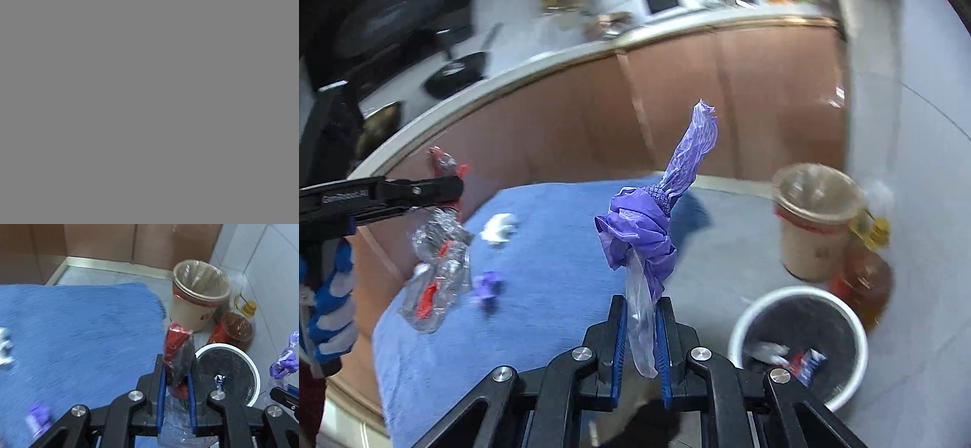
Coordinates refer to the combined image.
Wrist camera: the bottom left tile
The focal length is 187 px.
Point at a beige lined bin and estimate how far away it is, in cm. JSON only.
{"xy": [198, 300], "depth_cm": 75.9}
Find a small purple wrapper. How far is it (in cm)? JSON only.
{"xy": [38, 419], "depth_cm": 18.0}
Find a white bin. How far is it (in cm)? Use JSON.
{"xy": [254, 373], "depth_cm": 56.1}
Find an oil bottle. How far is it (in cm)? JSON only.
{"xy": [236, 331], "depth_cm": 72.2}
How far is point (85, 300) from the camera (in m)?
0.354
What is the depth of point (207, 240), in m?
0.996
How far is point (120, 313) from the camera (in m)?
0.354
